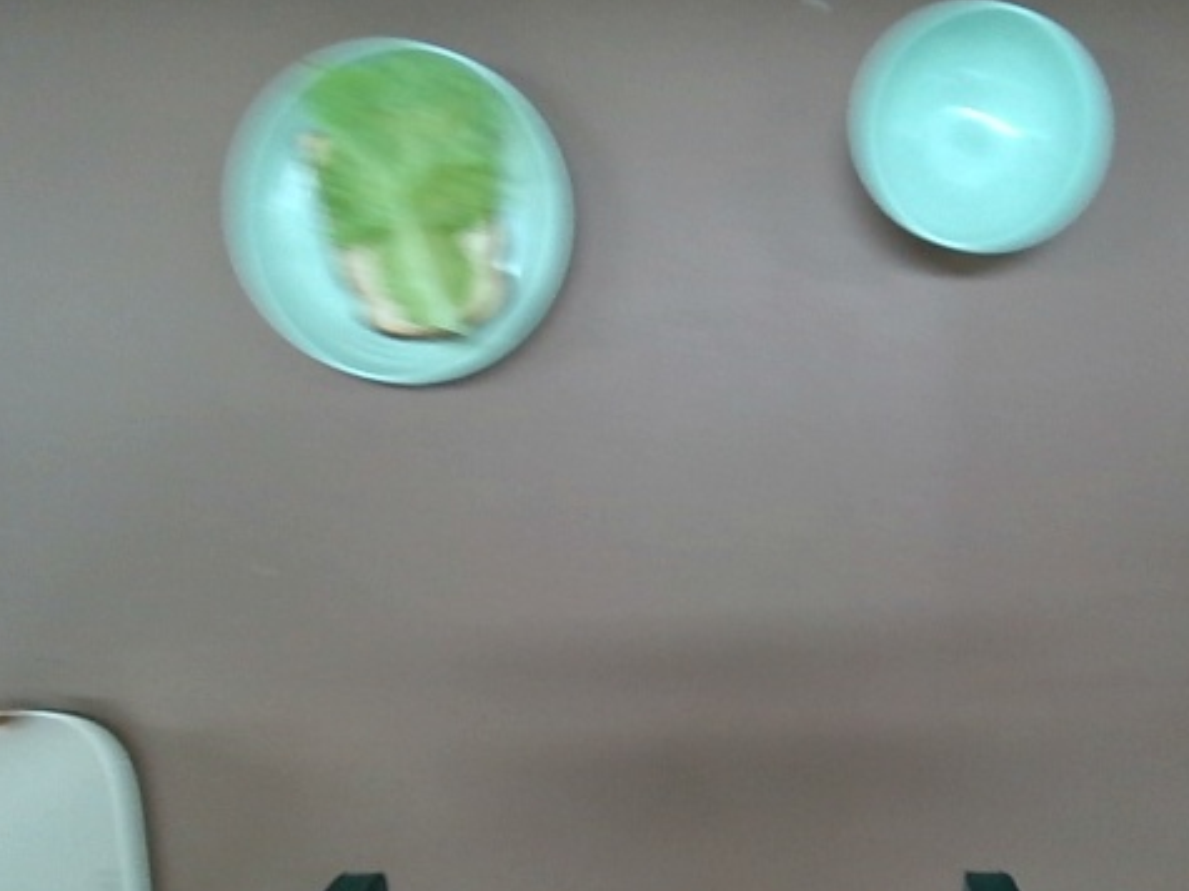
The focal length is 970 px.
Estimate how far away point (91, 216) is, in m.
0.61
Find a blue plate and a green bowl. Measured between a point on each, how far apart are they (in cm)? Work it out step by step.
Blue plate: pixel (284, 256), depth ≈ 59.1 cm
Green bowl: pixel (977, 111), depth ≈ 57.0 cm
Offset in the image plane ≈ 42.7 cm
Depth offset = 59.1 - 57.0 = 2.1 cm
Total distance = √(offset in the image plane² + depth offset²) = √(42.7² + 2.1²) = 42.8 cm
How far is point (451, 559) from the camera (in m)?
0.62
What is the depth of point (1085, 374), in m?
0.59
